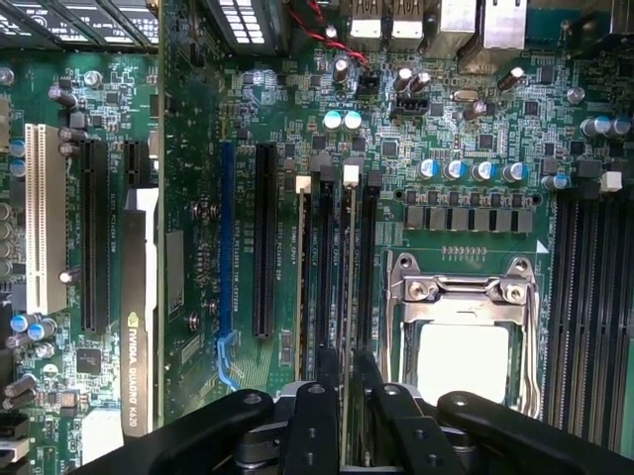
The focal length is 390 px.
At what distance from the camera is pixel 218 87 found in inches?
6.62

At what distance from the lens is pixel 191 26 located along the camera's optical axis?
0.133m

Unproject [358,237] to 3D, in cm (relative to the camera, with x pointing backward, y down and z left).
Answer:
(-18.6, -0.2, -2.0)

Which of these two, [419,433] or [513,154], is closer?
[419,433]

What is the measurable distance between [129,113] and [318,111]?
0.090 m

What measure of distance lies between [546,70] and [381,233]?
0.358 feet

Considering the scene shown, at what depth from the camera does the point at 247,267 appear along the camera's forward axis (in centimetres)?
18.8

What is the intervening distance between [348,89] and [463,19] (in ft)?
0.182

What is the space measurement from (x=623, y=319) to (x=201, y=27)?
23.0 cm

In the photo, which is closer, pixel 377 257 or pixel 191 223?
pixel 191 223

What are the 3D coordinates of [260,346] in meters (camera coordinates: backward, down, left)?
(-0.192, 0.052, 0.028)

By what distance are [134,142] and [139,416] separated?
0.120 meters

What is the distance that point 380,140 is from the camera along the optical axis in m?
0.185

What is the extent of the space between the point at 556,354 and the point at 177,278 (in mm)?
180

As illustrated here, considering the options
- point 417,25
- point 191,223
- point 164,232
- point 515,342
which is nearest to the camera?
point 164,232

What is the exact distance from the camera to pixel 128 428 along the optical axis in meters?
0.121

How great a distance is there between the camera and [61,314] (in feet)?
0.623

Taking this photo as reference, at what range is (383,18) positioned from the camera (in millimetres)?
171

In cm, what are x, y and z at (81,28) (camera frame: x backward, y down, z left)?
(-16.4, -9.1, 10.0)

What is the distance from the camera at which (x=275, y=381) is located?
0.193 meters

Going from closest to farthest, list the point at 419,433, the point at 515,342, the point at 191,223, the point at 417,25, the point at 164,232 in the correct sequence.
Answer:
1. the point at 419,433
2. the point at 164,232
3. the point at 191,223
4. the point at 417,25
5. the point at 515,342

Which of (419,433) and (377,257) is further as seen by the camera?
(377,257)

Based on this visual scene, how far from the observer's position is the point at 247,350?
0.192m
